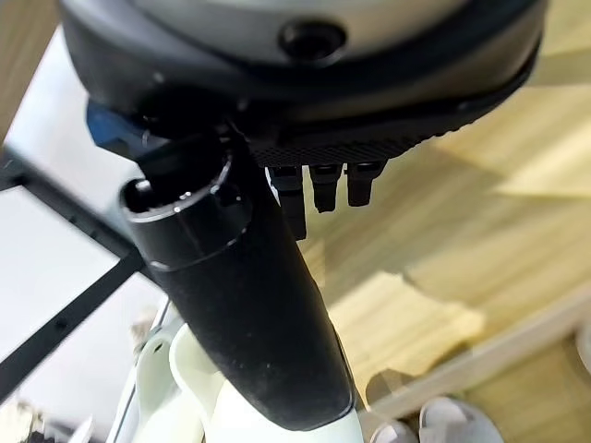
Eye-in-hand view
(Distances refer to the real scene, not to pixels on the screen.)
distance from the spot at (279, 340) to the spot at (464, 135) is roughly 248 mm
The spot at (341, 250) has a depth from the camera of 274 mm.
The distance from the camera to the spot at (400, 126) is 60 mm.
